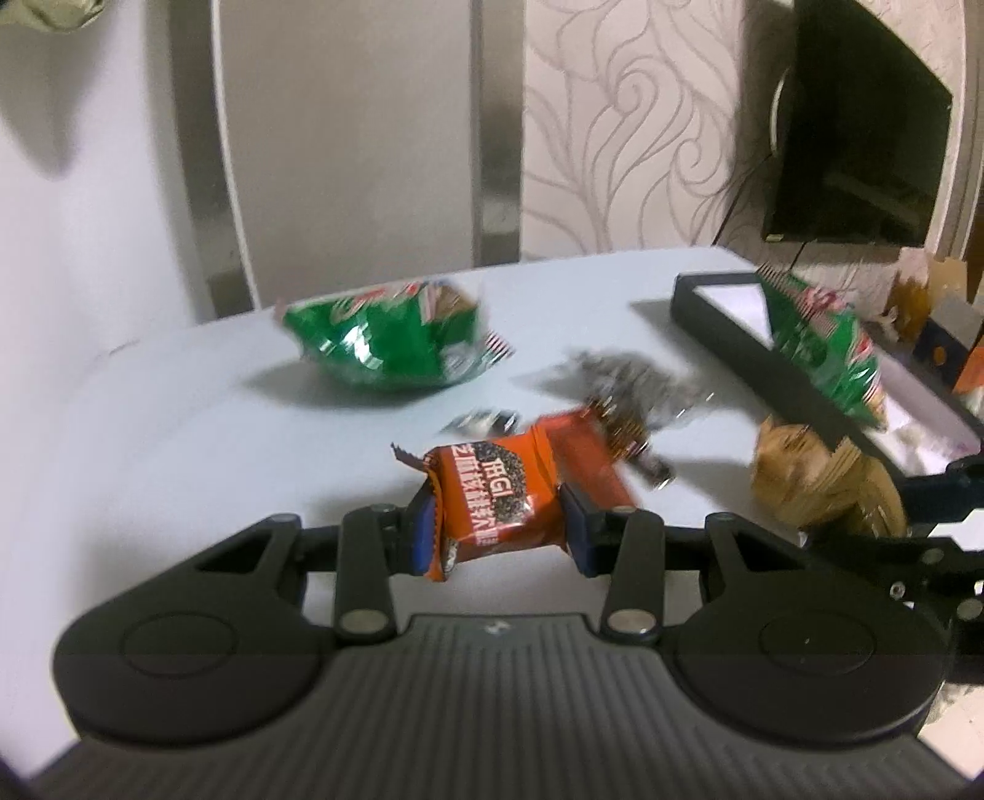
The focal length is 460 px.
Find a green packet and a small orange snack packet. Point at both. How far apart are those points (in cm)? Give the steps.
Green packet: pixel (418, 334), depth: about 24.6 cm
Small orange snack packet: pixel (497, 487), depth: about 13.7 cm
Gap across the image: about 7.2 cm
Depth gap = 24.6 - 13.7 = 10.9 cm
Total distance = sqrt(gap across the image^2 + depth gap^2) = sqrt(7.2^2 + 10.9^2) = 13.1 cm
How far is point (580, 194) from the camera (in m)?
0.604
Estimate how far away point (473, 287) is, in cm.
44.0
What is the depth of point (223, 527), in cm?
20.8
